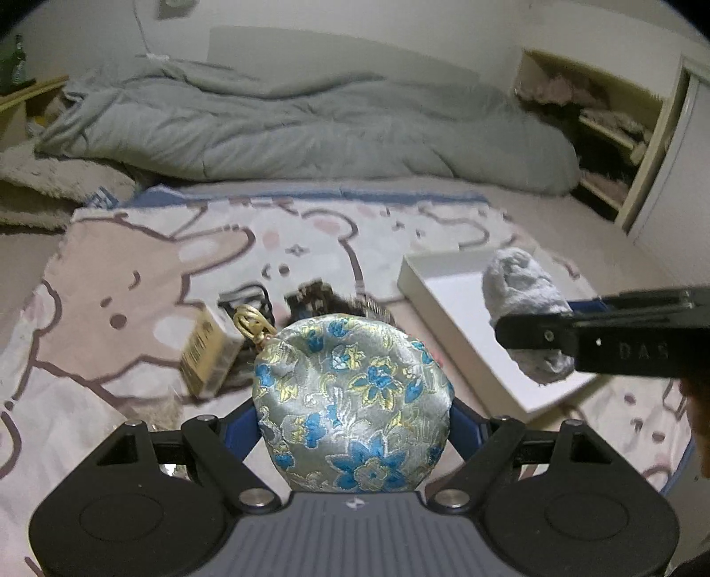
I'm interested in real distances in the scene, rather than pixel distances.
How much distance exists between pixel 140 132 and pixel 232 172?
0.796ft

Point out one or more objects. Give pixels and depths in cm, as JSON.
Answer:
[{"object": "round silver-and-blue floral brocade pouch", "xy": [350, 399], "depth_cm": 12.3}, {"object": "pale blue rolled terry cloth", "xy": [522, 302], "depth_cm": 16.7}]

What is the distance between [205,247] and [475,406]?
17.32 inches

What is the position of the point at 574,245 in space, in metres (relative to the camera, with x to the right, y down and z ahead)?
(0.626, -0.224, 0.774)

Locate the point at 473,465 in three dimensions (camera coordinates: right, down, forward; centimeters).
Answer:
(2.9, 3.5, 7.3)

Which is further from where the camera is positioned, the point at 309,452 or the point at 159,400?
the point at 159,400

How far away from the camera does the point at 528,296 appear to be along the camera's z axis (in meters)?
0.17

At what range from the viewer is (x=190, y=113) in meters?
0.60

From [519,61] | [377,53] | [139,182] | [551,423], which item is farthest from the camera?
[519,61]

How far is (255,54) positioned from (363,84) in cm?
41.6

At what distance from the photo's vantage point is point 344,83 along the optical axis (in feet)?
3.06

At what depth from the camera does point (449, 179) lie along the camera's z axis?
91.2cm

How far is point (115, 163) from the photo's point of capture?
51.8 centimetres

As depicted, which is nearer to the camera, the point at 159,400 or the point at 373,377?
the point at 373,377

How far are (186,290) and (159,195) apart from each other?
271 millimetres

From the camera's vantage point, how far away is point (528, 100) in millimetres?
1191

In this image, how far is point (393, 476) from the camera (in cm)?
11.4

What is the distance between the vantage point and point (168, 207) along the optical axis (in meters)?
0.51
